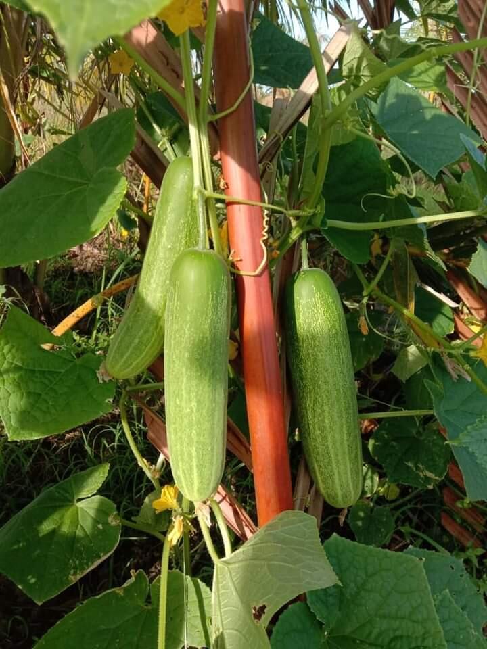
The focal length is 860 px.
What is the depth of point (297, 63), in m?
0.94
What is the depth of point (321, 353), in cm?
79.3
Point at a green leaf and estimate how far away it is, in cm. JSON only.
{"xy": [420, 127], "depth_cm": 82.2}
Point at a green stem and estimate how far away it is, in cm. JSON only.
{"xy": [193, 137], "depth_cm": 69.4}
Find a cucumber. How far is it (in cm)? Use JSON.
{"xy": [197, 371], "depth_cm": 68.8}
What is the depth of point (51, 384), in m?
0.83
